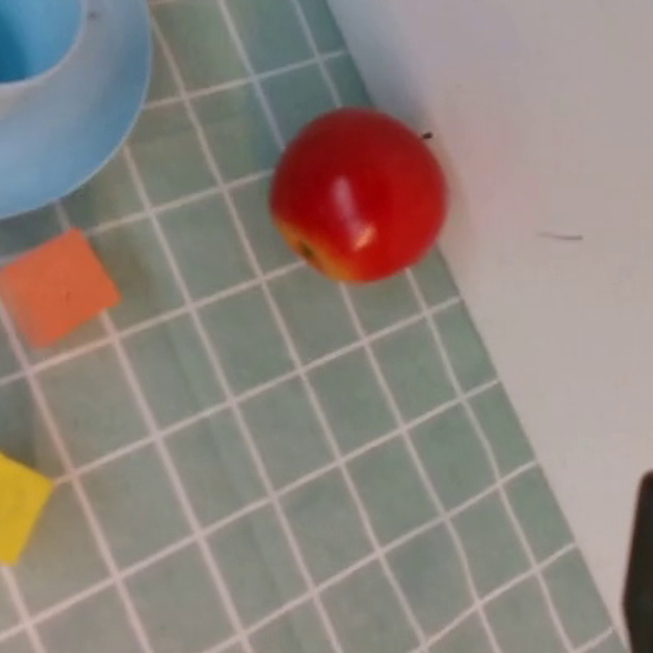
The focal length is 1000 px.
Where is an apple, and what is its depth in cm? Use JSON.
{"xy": [357, 187], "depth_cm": 44.9}
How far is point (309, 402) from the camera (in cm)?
48.8
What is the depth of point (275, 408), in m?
0.480
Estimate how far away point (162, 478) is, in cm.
45.1
